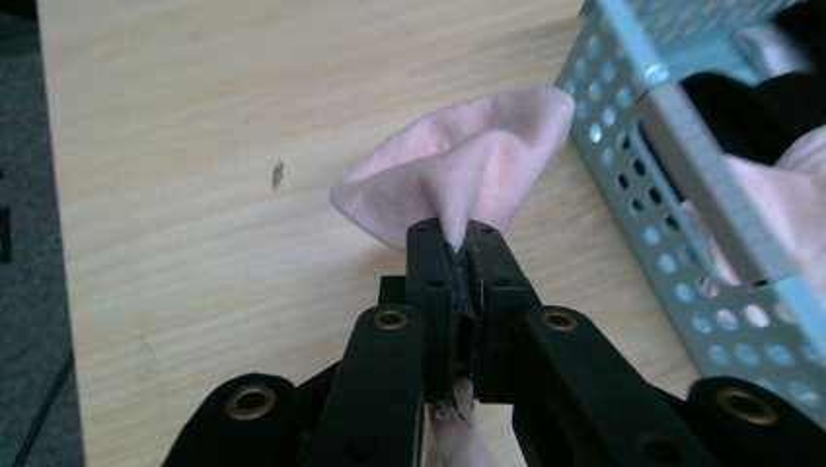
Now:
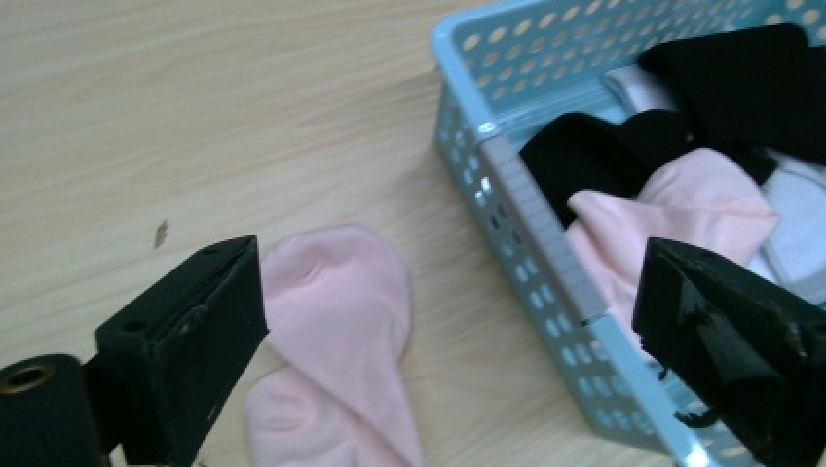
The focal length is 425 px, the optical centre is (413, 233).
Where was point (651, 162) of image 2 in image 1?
[793, 128]
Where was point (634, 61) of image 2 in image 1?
[770, 19]
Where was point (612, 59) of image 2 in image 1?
[748, 16]
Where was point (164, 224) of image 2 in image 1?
[280, 166]
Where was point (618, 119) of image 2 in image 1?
[753, 82]
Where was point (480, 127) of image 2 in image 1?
[647, 73]
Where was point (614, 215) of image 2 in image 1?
[752, 181]
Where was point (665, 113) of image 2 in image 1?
[805, 77]
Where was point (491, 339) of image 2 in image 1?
[609, 302]
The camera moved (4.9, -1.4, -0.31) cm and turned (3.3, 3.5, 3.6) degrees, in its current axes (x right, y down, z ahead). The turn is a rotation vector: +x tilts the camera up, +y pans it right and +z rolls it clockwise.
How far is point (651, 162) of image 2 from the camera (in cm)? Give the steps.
Match in image 1: (793, 128)
Lens distortion: small
Without the rotation = (793, 128) rotated by (-3.3, -3.5, -3.6) degrees = (738, 137)
Shift in x = 738 - 651 = 87 px
Pixels from centre = 738 - 413 = 325 px
Depth = (focal length * move right - pixels from centre * move ahead) / shift = (425 * 4.9 - 325 * (-0.31)) / 87 = (2082.5 - (-100.75)) / 87 = 2183.25 / 87 = 25.1 cm
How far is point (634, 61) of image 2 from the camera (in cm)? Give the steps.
Match in image 1: (770, 19)
Lens distortion: small
Without the rotation = (770, 19) rotated by (-3.3, -3.5, -3.6) degrees = (707, 38)
Shift in x = 707 - 634 = 73 px
Pixels from centre = 707 - 413 = 294 px
Depth = (focal length * move right - pixels from centre * move ahead) / shift = (425 * 4.9 - 294 * (-0.31)) / 73 = (2082.5 - (-91.14)) / 73 = 2173.64 / 73 = 29.8 cm
